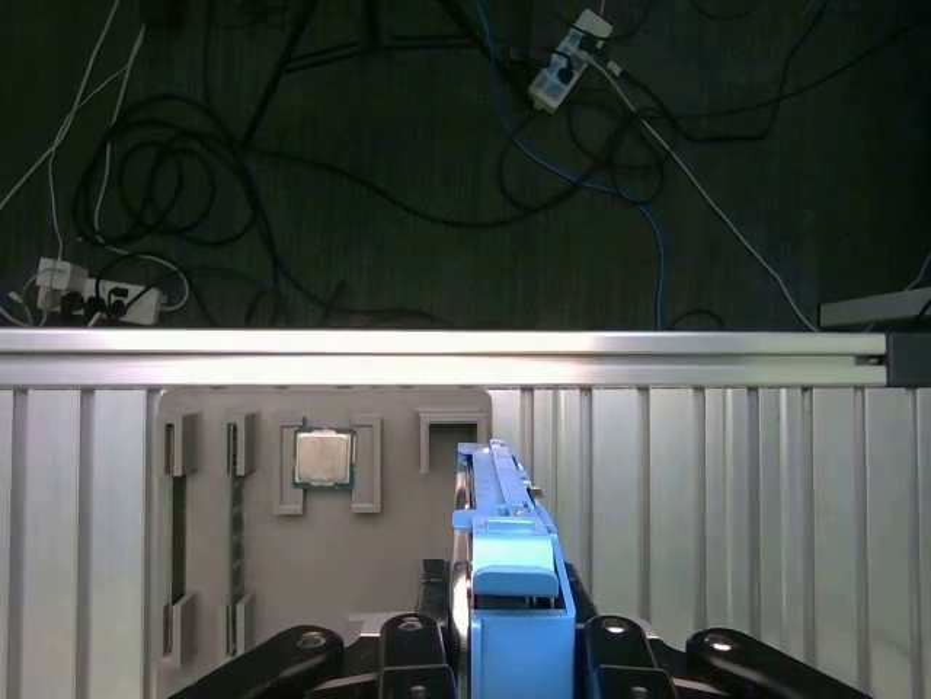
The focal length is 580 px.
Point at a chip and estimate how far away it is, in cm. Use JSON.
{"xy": [323, 459], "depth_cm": 34.9}
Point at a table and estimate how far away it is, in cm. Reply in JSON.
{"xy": [698, 495], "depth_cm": 39.0}
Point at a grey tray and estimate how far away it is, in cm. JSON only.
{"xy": [386, 583], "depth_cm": 36.0}
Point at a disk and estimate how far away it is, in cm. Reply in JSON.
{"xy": [502, 583], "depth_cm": 11.6}
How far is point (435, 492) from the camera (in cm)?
36.5
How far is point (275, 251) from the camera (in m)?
1.197
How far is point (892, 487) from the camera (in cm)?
40.3
